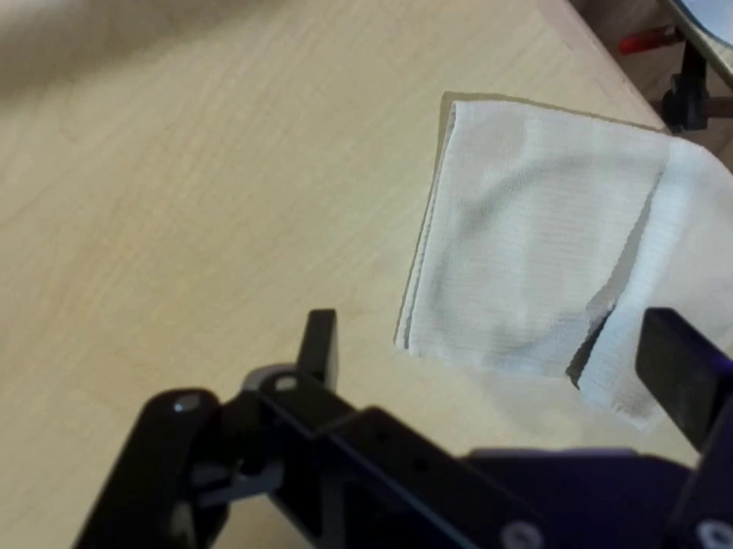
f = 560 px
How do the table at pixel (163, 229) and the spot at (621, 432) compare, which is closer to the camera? The table at pixel (163, 229)
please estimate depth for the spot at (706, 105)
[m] 0.521 m
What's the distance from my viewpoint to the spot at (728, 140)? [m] 1.302 m
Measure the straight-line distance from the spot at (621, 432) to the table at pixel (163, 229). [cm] 44.2 cm
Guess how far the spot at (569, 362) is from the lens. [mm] 471 mm
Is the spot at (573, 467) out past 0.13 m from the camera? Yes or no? No
